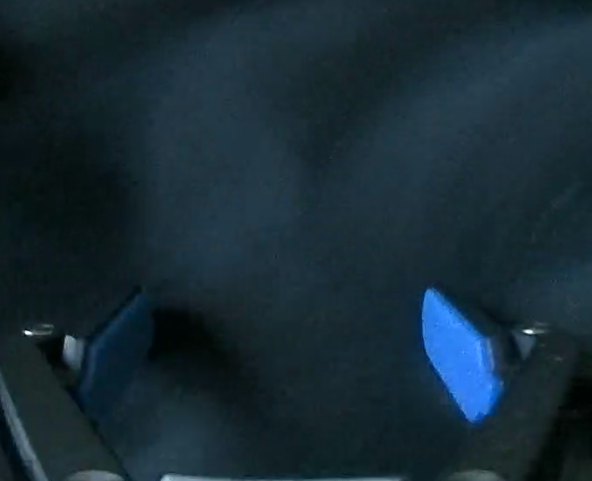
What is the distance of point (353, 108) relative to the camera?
173mm

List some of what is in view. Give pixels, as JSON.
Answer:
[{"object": "dark navy garment", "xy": [317, 29]}]

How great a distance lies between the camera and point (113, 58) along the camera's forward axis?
0.18m

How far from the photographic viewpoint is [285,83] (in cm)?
17.4

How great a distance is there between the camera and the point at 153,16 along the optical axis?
7.12 inches

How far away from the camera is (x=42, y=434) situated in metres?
0.07

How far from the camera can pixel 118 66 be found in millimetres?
180

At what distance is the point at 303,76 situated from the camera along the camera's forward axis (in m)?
0.17

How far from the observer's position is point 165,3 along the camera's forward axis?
181mm
